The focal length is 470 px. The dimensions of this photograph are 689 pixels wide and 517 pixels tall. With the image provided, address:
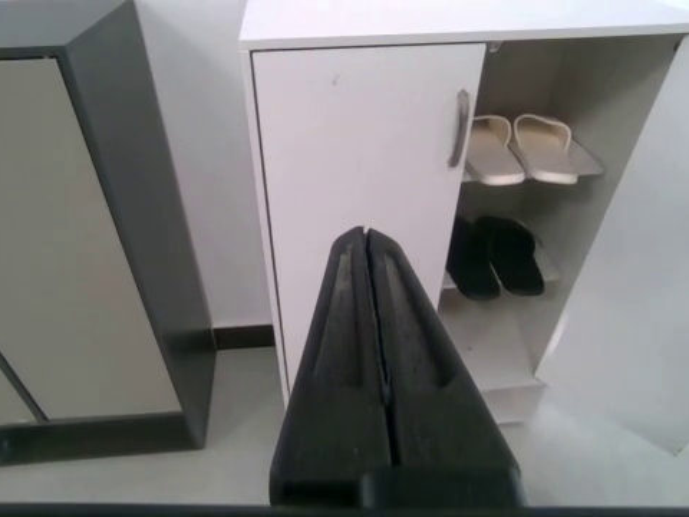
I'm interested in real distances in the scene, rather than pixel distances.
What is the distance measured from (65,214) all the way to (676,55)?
71.9cm

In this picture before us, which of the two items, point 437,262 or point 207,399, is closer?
point 437,262

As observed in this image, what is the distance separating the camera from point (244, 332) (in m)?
1.074

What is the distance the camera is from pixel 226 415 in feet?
3.146

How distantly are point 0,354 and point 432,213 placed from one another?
0.668 meters

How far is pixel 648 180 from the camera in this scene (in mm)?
591

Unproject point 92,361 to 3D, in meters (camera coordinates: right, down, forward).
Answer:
(-0.393, 0.160, 0.709)

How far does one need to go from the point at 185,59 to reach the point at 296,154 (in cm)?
32.7

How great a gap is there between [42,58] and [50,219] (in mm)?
186

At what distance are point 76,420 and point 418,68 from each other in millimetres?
792

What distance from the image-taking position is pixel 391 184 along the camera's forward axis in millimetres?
562

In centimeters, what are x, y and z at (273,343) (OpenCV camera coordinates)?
(-16.6, 20.0, 108.6)

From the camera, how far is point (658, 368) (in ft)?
2.297

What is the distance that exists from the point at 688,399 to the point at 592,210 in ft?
1.053

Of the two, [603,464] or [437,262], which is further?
[603,464]

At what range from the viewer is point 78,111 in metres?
0.491

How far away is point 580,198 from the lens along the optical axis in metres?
0.707

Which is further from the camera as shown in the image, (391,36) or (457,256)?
(457,256)

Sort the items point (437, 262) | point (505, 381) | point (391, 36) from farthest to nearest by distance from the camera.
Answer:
point (505, 381)
point (437, 262)
point (391, 36)

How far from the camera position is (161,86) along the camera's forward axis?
73.5cm

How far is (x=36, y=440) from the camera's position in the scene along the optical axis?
867mm

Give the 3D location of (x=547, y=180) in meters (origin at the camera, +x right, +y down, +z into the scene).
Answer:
(0.269, -0.103, 0.628)

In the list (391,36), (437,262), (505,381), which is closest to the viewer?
(391,36)
